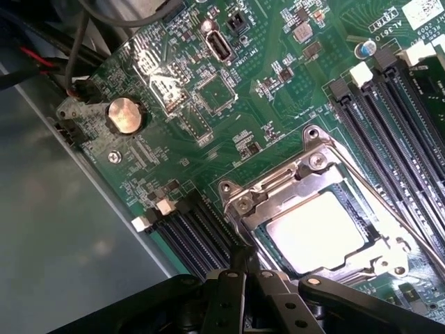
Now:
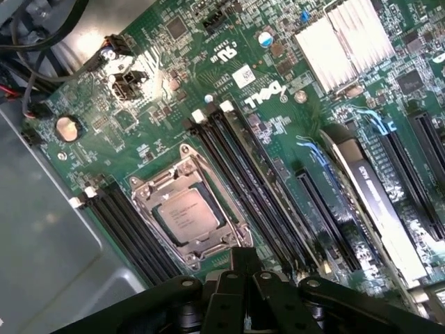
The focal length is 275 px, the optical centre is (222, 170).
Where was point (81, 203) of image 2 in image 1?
[148, 224]
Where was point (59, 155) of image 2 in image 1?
[110, 156]
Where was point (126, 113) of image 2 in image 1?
[217, 84]
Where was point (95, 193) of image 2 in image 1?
[173, 208]
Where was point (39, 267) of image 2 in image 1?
hidden
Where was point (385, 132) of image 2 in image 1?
out of view
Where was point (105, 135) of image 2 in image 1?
[182, 121]
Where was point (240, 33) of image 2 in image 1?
out of view
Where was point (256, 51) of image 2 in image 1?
out of view
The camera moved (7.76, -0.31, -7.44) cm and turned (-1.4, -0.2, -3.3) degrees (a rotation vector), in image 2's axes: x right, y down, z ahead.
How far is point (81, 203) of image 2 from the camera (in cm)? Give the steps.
Same point in image 1: (148, 224)
Lens distortion: small
Corrected for the turn = (148, 224) rotated by (1.4, 0.2, 3.3) degrees = (147, 213)
Shift in x = 147 − 81 = 66 px
Pixels from centre = 147 − 222 = -75 px
Depth = (focal length × move right − pixels from centre × move ahead) / shift = (275 × 7.76 − (-75) × (-7.44)) / 66 = (2134 − 558) / 66 = 1576 / 66 = 23.9 cm
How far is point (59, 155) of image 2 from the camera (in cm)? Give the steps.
Same point in image 1: (110, 156)
Lens distortion: small
Corrected for the turn = (110, 156) rotated by (1.4, 0.2, 3.3) degrees = (112, 143)
Shift in x = 112 − 59 = 53 px
Pixels from centre = 112 − 222 = -110 px
Depth = (focal length × move right − pixels from centre × move ahead) / shift = (275 × 7.76 − (-110) × (-7.44)) / 53 = (2134 − 818.4) / 53 = 1315.6 / 53 = 24.8 cm
